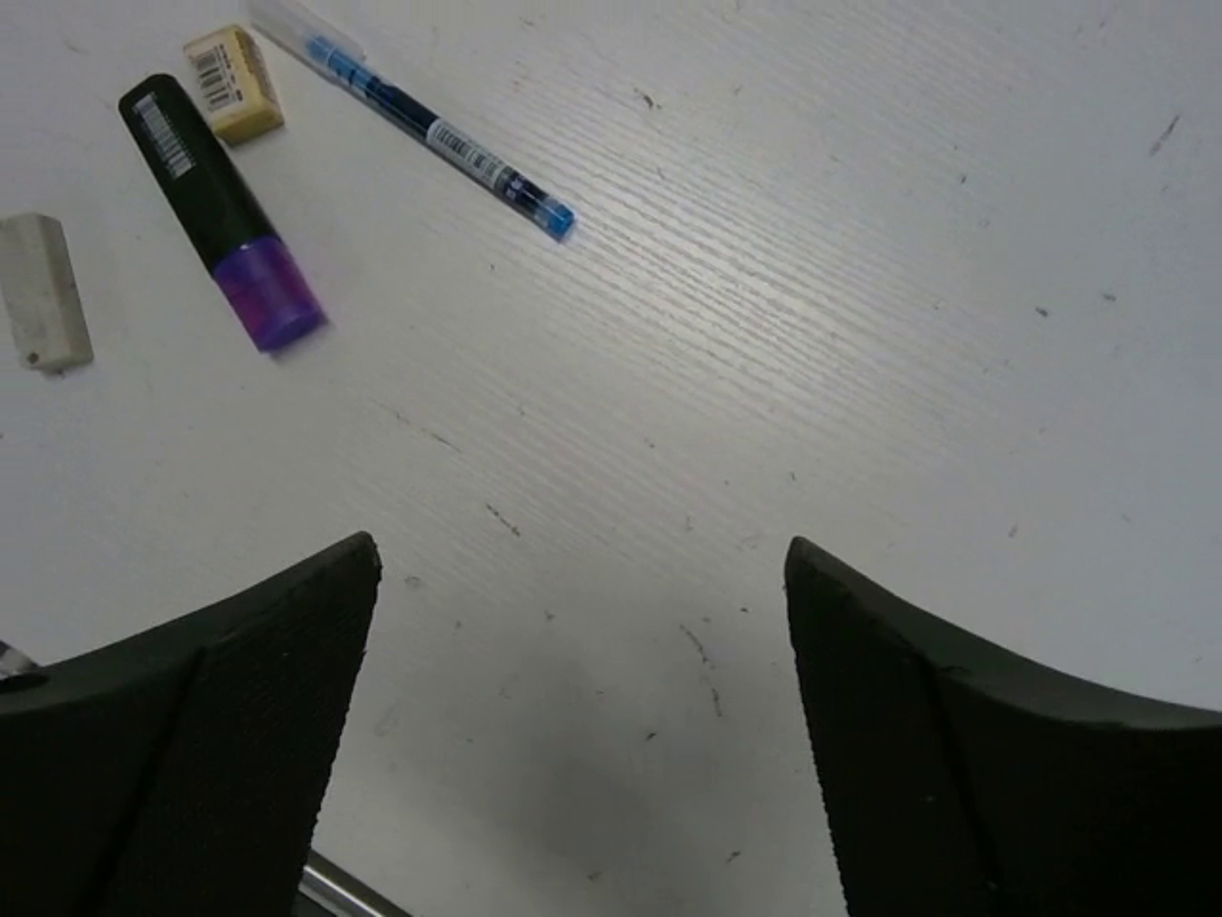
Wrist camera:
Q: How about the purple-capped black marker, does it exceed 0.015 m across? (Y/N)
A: Y
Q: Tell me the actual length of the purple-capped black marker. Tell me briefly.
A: 0.105 m or so.
